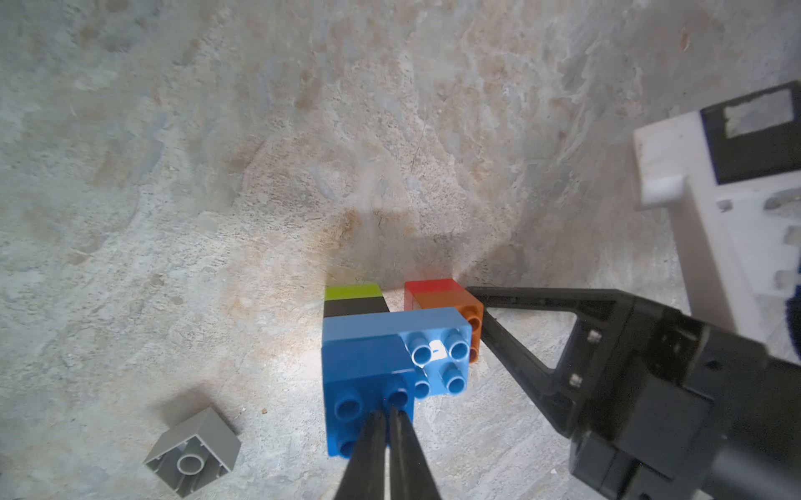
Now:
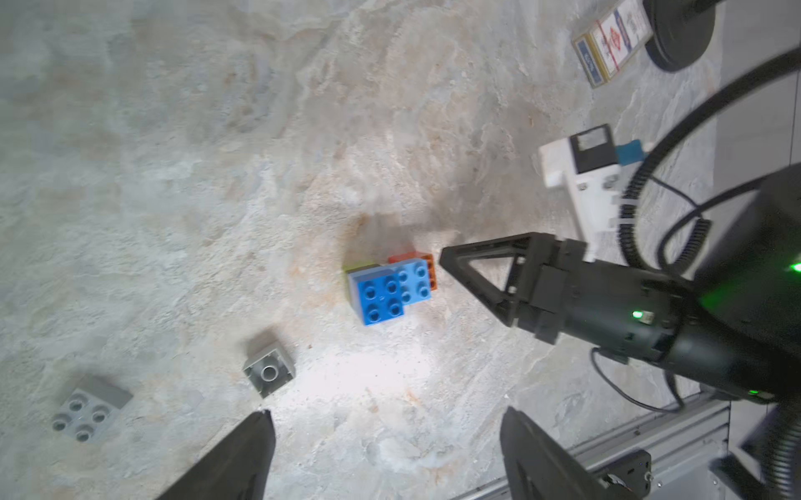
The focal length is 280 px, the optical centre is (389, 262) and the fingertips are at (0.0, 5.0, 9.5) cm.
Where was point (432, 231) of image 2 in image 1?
[470, 243]
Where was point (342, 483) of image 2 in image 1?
out of view
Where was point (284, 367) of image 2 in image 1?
[213, 457]
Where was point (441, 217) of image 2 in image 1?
[489, 219]
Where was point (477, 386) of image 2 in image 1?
[514, 460]
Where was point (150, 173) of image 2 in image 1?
out of view
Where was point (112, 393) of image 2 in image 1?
out of view
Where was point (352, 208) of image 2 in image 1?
[331, 202]
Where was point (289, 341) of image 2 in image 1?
[231, 404]
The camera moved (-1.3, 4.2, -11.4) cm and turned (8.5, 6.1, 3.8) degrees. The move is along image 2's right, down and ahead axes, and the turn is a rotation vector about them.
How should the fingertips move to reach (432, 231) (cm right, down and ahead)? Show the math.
In image 1: (470, 243)
Lens distortion: small
Corrected for the turn = (470, 243) rotated by (-8.5, -6.1, -3.8) degrees = (438, 280)
Parallax in y = 280 - 231 = 49 px
Pixels from centre = 280 - 262 = 18 px
Depth = (focal length * move down - pixels from centre * move ahead) / parallax = (280 * 4.2 - 18 * (-11.4)) / 49 = (1176 - (-205.2)) / 49 = 1381.2 / 49 = 28.2 cm
Right of the camera: about 4.3 cm
Down from the camera: about -2.9 cm
From the fingertips = (right, down, depth) - fingertips = (4.3, -2.9, 28.2) - (0.0, 5.0, 9.5) = (4.3, -7.9, 18.7) cm
Would the fingertips close on that exact spot? no
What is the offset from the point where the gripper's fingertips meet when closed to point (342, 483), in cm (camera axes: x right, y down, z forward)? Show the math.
In image 1: out of view, so can't triangulate
Depth by eye: about 28.8 cm
Right of the camera: about -4.7 cm
Down from the camera: about 21.3 cm
From the fingertips = (right, down, depth) - fingertips = (-4.7, 21.3, 28.8) - (0.0, 5.0, 9.5) = (-4.7, 16.3, 19.3) cm
Would the fingertips close on that exact spot? no
